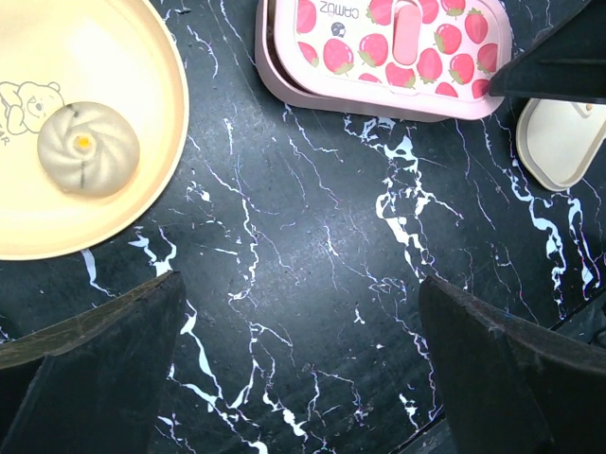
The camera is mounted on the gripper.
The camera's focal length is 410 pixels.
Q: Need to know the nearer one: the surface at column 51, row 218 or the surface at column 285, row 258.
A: the surface at column 51, row 218
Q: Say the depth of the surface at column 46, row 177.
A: 26.9 cm
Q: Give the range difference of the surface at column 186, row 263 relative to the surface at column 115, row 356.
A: 21.1 cm
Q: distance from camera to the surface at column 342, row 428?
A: 35.5 cm
